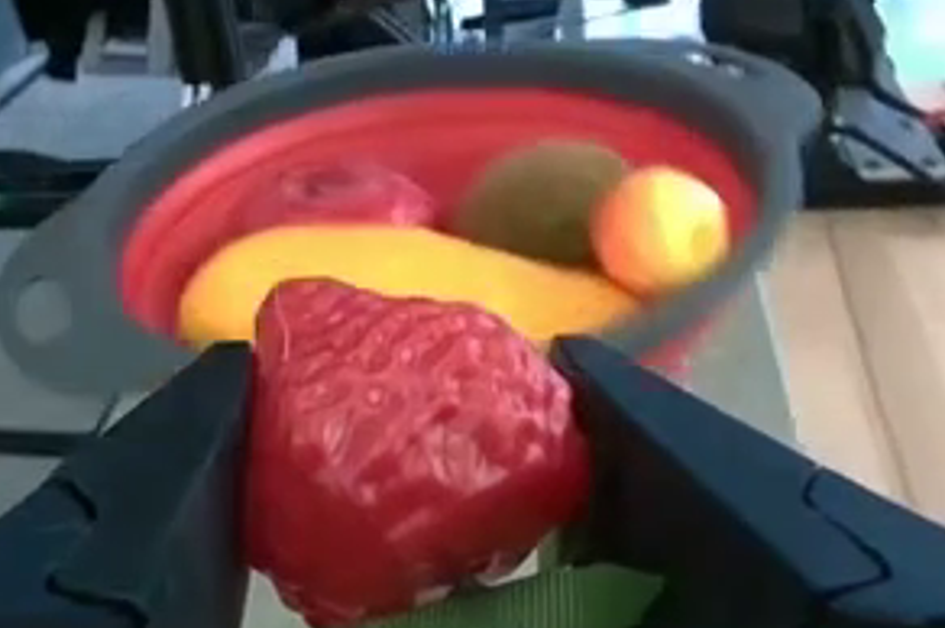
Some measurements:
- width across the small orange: 3.0 cm
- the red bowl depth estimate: 31.2 cm
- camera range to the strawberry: 9.0 cm
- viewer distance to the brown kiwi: 29.1 cm
